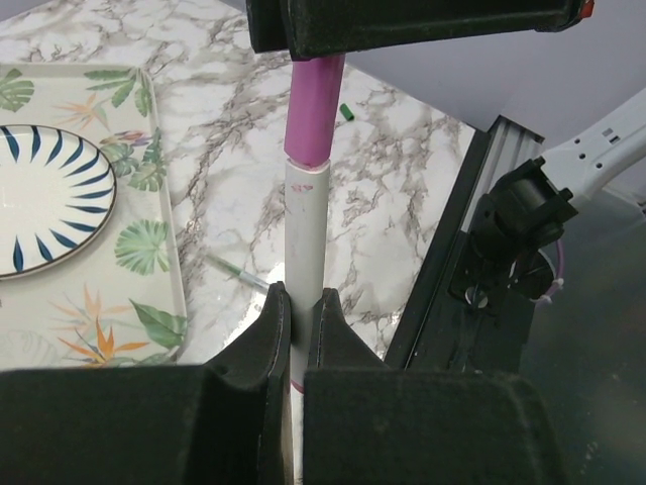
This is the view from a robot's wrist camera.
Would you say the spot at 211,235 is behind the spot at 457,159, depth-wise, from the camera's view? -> No.
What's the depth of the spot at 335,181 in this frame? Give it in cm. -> ~56.1 centimetres.
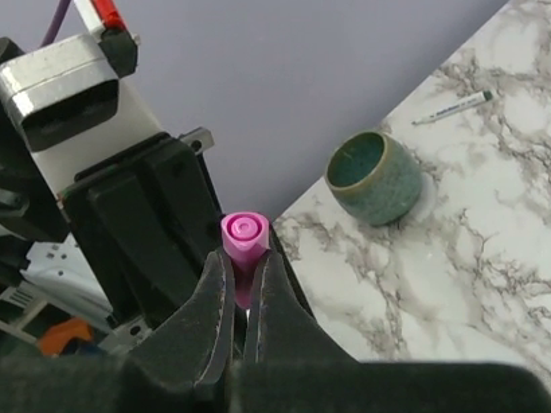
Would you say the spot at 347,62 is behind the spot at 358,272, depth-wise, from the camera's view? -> Yes.
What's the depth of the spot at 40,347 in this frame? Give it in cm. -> ~235.8 centimetres.
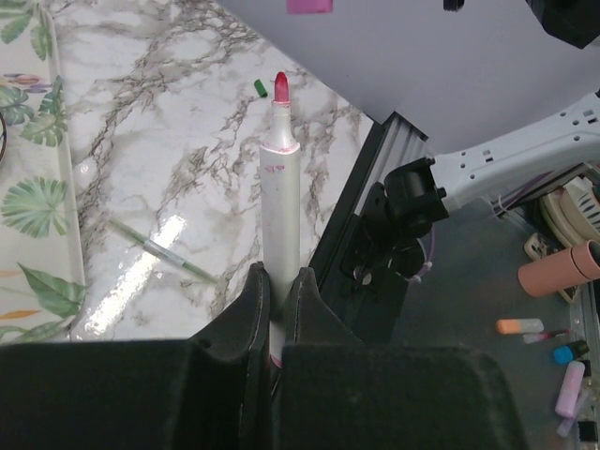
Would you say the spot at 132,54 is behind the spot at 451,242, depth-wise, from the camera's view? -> No.
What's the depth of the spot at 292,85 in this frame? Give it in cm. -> ~66.3 centimetres.
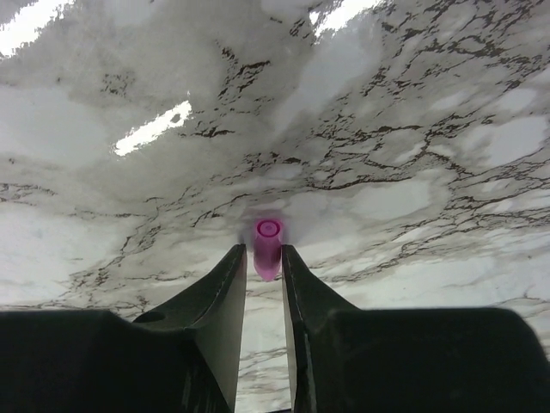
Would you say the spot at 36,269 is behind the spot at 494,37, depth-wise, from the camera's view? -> Yes.
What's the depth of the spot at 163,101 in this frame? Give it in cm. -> ~9.7 centimetres.
